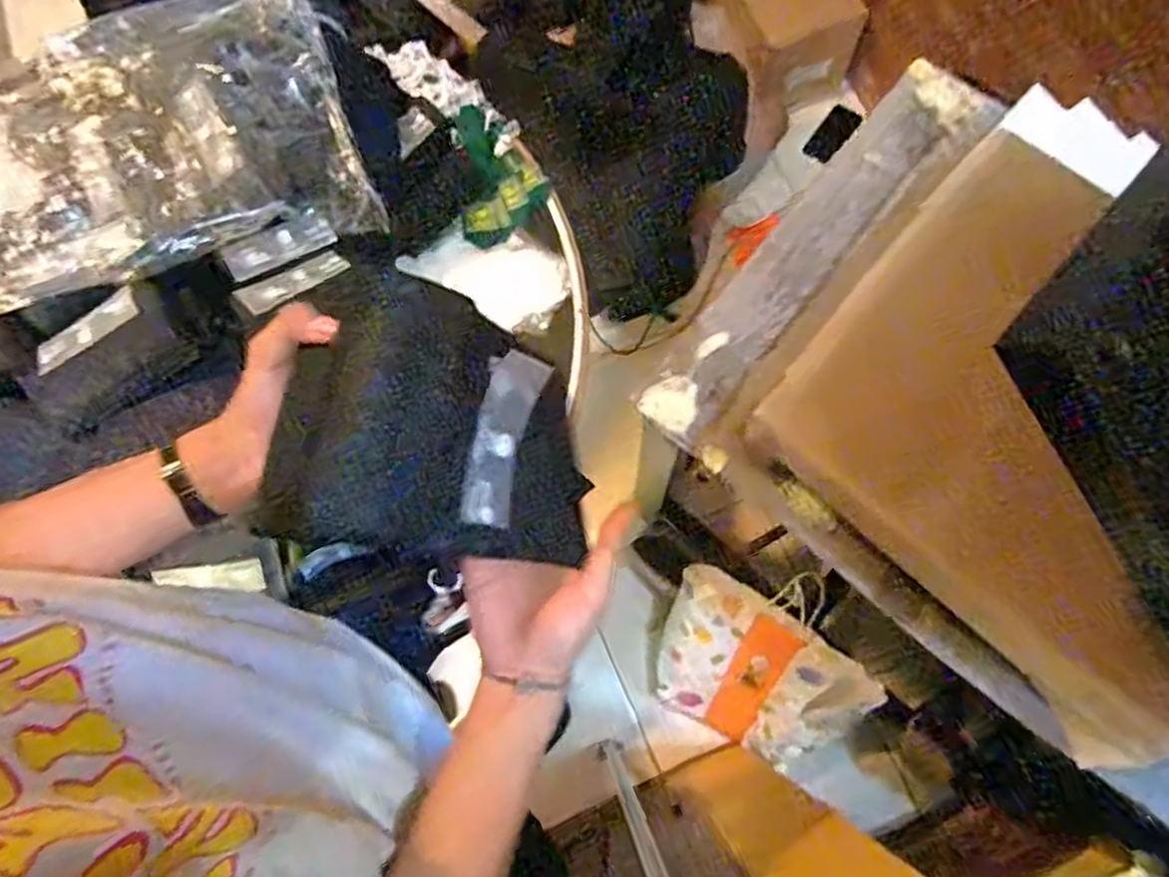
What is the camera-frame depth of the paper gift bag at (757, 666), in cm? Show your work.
Edges: (681, 582), (886, 701)
Real size across the line of sight ~ 40.4 cm
Size in the image = sqrt((886 - 681)**2 + (701 - 582)**2) = 237 px
Focal length ~ 730 px
Distance from the camera = focal length * real size / size in the image = 730 * 40.4 / 237 = 124.4 cm
